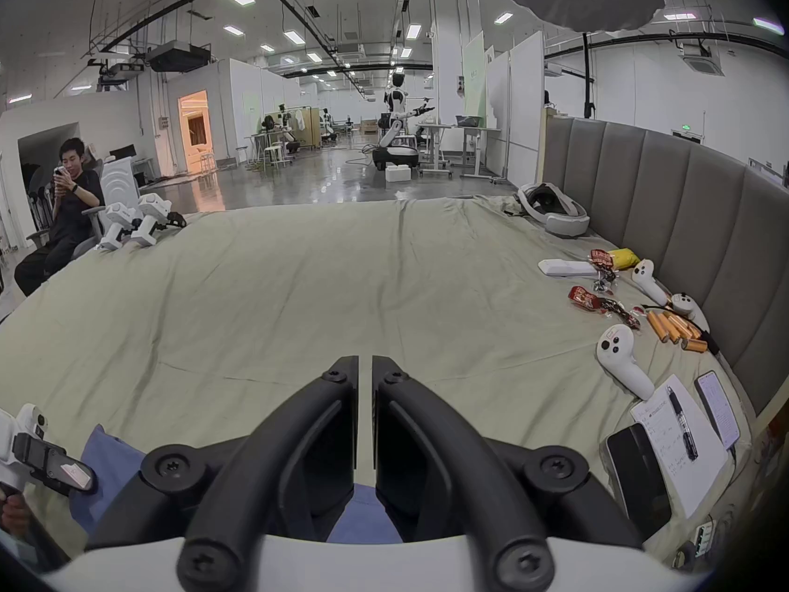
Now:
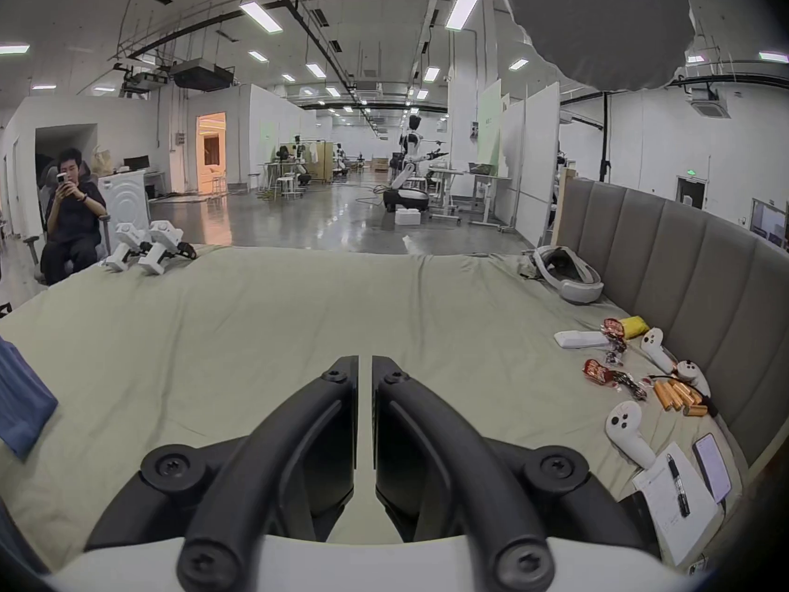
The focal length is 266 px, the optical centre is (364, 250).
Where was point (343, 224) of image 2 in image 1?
[337, 187]
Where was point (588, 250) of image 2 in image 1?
[572, 187]
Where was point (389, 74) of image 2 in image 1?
[370, 34]
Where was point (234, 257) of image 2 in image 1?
[221, 219]
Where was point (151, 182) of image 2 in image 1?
[139, 170]
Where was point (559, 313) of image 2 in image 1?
[544, 245]
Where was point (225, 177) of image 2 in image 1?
[213, 154]
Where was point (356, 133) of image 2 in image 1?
[342, 97]
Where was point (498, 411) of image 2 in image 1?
[477, 334]
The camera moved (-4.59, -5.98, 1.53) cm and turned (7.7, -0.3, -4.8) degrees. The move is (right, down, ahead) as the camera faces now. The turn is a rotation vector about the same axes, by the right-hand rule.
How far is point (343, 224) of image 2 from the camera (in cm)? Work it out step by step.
Same point in image 1: (337, 187)
Lens distortion: small
Corrected for the turn = (337, 187) rotated by (-7.7, 0.3, 4.8) degrees = (343, 222)
Parallax in y = 222 - 224 = -2 px, too small to triangulate
Depth by eye: about 350.0 cm
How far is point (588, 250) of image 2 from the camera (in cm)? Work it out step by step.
Same point in image 1: (572, 187)
Lens distortion: too large to triangulate
Depth by eye: about 70.7 cm
